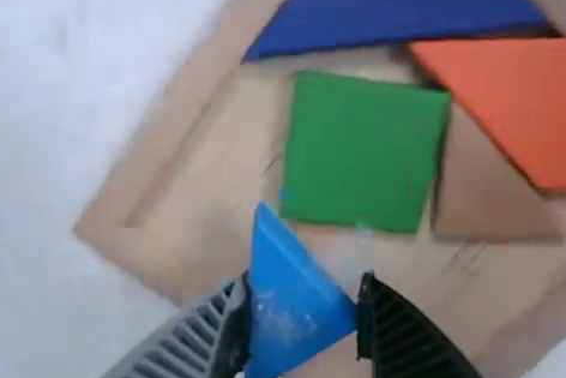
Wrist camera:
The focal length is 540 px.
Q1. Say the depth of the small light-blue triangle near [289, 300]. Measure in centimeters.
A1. 11.4 centimeters

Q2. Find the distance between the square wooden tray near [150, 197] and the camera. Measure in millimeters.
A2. 144 millimeters

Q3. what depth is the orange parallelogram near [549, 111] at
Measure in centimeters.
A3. 12.6 centimeters

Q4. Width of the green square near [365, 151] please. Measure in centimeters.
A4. 3.9 centimeters

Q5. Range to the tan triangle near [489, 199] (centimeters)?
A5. 13.7 centimeters

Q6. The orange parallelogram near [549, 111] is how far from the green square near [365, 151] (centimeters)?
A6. 4.3 centimeters

